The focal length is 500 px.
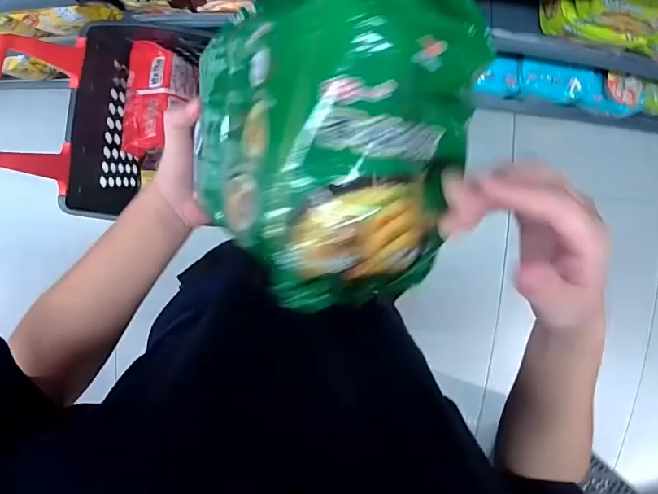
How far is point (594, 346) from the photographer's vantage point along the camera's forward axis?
30.6 cm

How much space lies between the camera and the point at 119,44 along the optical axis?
3.099 ft

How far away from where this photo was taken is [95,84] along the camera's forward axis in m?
0.897

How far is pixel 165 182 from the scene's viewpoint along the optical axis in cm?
39.5

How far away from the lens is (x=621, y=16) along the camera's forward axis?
0.712 metres

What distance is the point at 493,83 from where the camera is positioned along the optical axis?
1.213 m
